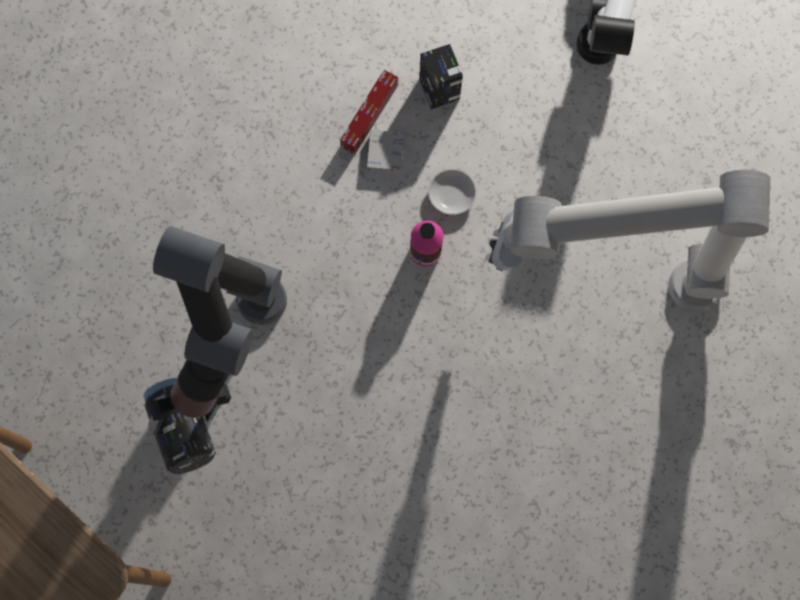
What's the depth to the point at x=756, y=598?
8.1 ft

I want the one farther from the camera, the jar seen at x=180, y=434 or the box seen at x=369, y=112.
The box

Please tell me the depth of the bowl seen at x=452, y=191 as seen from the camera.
8.7 ft

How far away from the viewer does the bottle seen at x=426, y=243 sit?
8.2 ft

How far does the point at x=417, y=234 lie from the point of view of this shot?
8.2 ft

